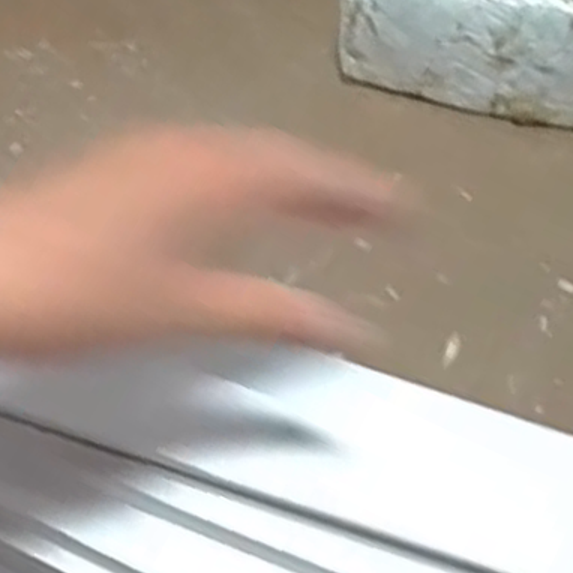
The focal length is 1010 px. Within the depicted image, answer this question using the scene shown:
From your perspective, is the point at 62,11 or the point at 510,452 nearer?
the point at 510,452

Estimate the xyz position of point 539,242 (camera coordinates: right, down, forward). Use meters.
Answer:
(0.169, -0.030, 0.677)

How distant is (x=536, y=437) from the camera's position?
1.219 ft

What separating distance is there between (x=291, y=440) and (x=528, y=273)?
334 mm

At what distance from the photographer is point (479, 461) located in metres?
0.36

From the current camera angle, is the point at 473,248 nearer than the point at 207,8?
Yes

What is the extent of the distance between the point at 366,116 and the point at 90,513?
0.43 metres

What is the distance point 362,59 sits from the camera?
765mm

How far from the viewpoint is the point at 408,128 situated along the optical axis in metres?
0.75

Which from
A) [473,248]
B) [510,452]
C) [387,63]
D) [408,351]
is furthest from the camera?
[387,63]

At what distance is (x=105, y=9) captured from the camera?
84.2 centimetres

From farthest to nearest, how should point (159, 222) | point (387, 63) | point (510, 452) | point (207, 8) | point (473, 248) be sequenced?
point (207, 8) > point (387, 63) > point (473, 248) > point (510, 452) > point (159, 222)

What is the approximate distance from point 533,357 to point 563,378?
0.02 m

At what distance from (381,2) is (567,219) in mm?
200

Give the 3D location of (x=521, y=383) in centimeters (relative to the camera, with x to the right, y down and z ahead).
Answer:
(14.0, 5.8, 59.8)

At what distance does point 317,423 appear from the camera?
0.37m

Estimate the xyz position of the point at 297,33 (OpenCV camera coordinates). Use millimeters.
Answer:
(9, -206, 833)

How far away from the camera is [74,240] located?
288 mm

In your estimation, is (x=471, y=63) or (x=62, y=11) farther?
(x=62, y=11)

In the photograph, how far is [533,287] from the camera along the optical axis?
651 mm

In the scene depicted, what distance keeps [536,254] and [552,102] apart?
0.439 feet

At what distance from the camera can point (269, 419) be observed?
1.222 feet
